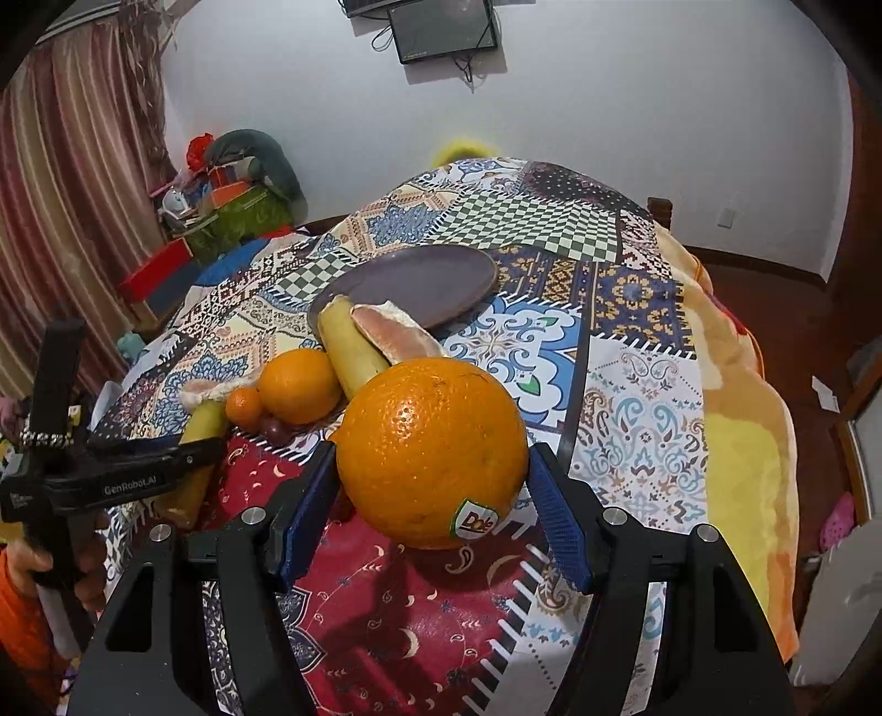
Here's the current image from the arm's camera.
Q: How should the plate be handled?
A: Hold it by the rim and keep it level so nothing slides off.
Q: The large orange near (433, 452): how wide? Answer in centimetres.
A: 6.0
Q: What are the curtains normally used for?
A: They are used to cover a window, blocking light and giving privacy.
Q: What's the straight distance from the thing near (634, 386) over to the large orange near (433, 452)? Answer in centimetres.
A: 18.9
Q: Check which of the thing near (634, 386) and the large orange near (433, 452) is farther from the camera.
A: thing near (634, 386)
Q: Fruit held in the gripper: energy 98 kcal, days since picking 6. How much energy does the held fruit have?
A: 98 kcal
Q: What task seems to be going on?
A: Picking up and moving fruit with grippers.
